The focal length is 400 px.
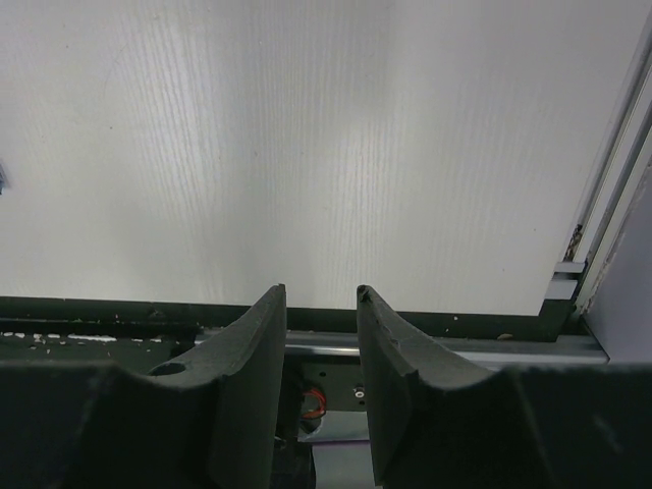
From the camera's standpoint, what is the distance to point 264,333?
9.7cm

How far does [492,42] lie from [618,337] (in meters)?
0.285

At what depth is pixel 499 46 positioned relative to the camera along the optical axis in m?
0.238

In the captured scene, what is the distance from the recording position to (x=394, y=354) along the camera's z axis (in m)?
0.083

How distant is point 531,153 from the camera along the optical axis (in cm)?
27.0

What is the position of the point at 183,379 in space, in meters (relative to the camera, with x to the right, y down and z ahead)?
(-0.023, 0.022, 0.064)

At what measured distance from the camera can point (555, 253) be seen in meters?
0.310

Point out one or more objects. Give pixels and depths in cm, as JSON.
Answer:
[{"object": "black base rail", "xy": [102, 316], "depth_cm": 38.8}]

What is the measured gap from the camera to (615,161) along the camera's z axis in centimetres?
29.0

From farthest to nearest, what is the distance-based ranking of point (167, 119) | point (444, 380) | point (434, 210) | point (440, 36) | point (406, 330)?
point (434, 210)
point (167, 119)
point (440, 36)
point (406, 330)
point (444, 380)

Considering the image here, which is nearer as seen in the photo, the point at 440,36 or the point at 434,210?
the point at 440,36

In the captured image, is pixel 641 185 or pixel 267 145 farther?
pixel 641 185

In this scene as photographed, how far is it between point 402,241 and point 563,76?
5.91 inches

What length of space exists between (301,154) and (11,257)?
10.61 inches

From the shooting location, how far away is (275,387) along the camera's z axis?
0.114 meters

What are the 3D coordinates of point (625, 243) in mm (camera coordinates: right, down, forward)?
(256, -2, 337)

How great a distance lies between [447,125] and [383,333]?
20.7cm

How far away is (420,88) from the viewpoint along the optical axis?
0.252 m
